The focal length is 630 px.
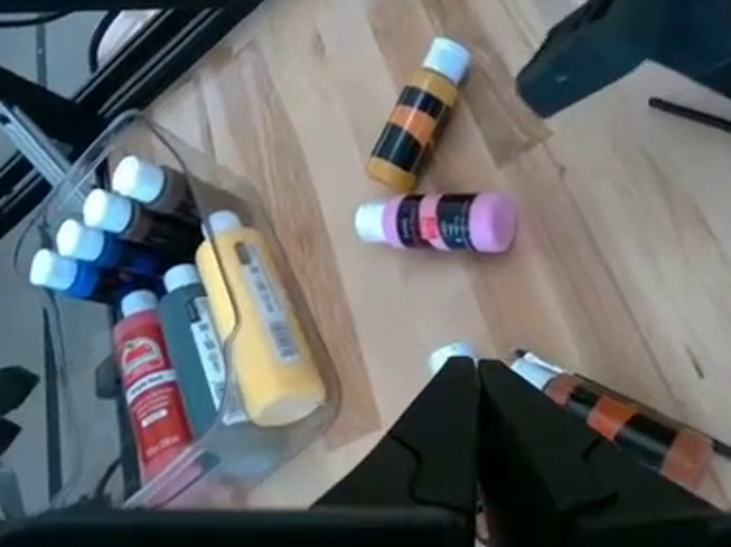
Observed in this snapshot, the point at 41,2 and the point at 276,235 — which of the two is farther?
the point at 41,2

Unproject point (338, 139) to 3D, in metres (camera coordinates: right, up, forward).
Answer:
(-0.019, 0.100, 0.474)

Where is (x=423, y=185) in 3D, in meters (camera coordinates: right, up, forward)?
(0.039, 0.058, 0.414)

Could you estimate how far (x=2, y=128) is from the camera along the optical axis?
607mm

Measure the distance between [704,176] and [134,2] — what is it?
1.568 feet

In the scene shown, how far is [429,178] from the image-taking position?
41.4cm

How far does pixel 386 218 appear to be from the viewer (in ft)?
1.27

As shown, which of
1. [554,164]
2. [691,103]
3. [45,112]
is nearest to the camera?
[691,103]

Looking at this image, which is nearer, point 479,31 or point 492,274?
point 492,274

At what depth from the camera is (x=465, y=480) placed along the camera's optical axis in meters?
0.06

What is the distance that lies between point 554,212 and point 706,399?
0.425 feet

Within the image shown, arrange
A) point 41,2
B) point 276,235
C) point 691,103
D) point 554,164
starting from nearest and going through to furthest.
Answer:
point 691,103 < point 554,164 < point 276,235 < point 41,2

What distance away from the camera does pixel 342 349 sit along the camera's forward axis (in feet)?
1.39

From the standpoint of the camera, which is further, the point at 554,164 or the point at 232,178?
the point at 232,178

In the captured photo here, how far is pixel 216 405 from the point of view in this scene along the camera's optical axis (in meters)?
0.41

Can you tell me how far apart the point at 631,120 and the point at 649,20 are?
0.14 m

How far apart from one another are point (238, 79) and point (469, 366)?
0.52 meters

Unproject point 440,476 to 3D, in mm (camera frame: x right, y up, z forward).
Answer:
(8, -21, 64)

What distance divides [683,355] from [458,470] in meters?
0.27

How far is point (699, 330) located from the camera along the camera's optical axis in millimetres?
293

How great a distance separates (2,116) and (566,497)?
2.198ft

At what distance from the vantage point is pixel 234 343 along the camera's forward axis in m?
0.41

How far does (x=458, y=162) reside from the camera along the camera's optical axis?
40.3 centimetres
